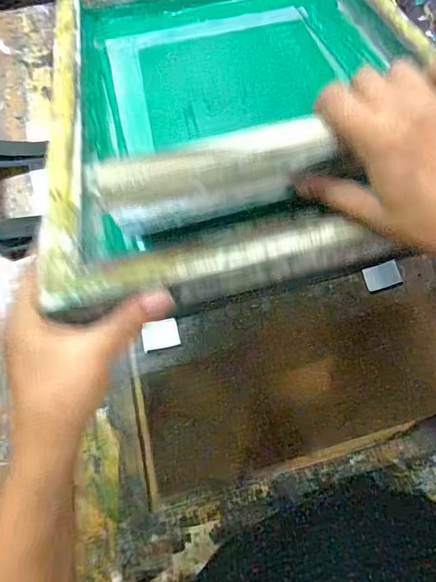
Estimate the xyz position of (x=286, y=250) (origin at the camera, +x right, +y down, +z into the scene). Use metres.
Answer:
(0.050, -0.030, 0.327)

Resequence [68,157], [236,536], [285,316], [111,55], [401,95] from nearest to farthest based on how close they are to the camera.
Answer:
[401,95]
[68,157]
[236,536]
[285,316]
[111,55]

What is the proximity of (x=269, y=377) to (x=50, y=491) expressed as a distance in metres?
0.24

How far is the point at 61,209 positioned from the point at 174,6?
1.305ft

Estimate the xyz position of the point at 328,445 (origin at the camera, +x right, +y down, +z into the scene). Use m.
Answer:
(0.114, 0.155, 0.484)

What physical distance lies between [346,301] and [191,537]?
0.903 ft

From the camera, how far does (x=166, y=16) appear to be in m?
0.60

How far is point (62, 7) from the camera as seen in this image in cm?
56.6

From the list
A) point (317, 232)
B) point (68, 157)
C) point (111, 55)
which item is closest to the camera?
point (317, 232)

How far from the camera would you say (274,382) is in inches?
19.81

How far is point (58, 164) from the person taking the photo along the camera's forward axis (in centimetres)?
40.0

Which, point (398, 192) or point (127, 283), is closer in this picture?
point (398, 192)

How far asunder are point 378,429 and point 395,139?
0.33 m

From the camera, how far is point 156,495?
0.48m

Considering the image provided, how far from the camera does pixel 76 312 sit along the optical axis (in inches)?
13.08

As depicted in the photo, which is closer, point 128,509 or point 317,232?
point 317,232

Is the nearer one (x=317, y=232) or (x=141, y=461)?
(x=317, y=232)

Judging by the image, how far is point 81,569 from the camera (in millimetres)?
468

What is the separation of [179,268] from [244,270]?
1.85 inches

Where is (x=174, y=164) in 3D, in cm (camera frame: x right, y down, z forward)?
(-2.6, -7.8, 27.7)

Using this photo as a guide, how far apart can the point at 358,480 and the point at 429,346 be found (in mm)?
157

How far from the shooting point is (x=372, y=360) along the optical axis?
0.50 m

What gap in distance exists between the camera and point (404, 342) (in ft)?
1.64
